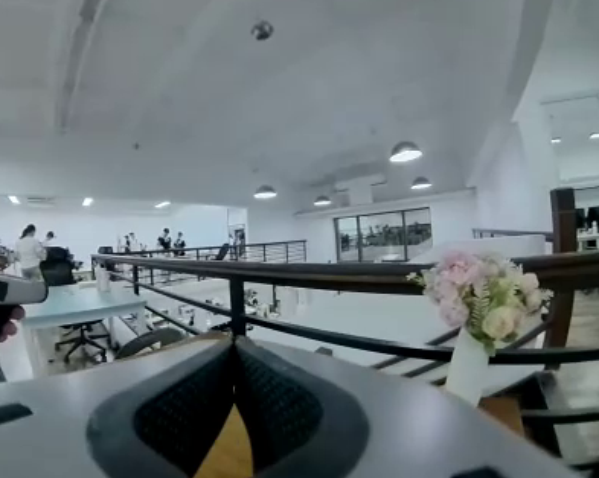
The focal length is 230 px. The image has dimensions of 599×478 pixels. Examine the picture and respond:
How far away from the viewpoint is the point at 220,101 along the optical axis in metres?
3.286

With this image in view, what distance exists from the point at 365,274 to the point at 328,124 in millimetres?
4521

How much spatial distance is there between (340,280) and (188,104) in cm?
391.3

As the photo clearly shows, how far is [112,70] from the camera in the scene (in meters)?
1.925

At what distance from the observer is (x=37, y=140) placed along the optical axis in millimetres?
2245

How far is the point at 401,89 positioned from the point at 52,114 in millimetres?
5866

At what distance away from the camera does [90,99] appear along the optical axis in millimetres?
2229

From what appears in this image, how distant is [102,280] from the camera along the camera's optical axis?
1388 millimetres

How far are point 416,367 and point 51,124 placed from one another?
19.564 ft

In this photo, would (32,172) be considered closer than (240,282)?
No

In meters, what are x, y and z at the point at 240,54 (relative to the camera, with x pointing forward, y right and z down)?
(2.413, -0.641, -2.409)

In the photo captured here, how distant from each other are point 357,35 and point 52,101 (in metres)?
4.448

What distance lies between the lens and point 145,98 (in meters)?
2.679

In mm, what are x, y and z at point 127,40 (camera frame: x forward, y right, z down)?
(1610, -1815, -2325)

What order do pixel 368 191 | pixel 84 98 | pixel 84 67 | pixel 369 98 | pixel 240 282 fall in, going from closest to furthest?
pixel 240 282 → pixel 84 67 → pixel 84 98 → pixel 369 98 → pixel 368 191

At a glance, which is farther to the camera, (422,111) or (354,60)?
(422,111)

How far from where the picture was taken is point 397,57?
2.810m

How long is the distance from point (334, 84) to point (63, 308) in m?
4.319

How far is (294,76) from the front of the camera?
10.051 ft

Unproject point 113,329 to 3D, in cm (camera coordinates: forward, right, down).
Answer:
(181.9, -187.1, 100.2)

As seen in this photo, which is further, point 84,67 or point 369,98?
point 369,98

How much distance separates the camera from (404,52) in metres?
2.714

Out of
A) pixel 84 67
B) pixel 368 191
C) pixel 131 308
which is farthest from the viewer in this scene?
pixel 368 191
